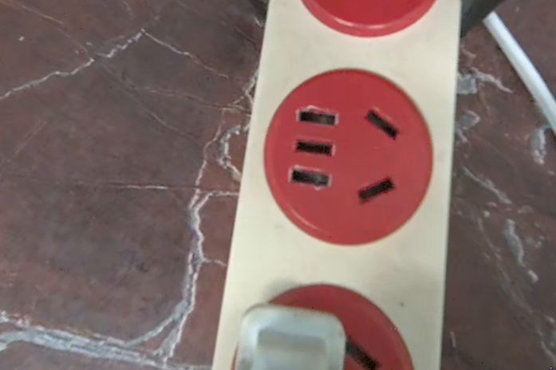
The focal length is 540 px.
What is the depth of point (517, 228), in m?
0.145
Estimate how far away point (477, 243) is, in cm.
14.4
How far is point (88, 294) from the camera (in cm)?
14.5
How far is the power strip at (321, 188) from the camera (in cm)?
11.4
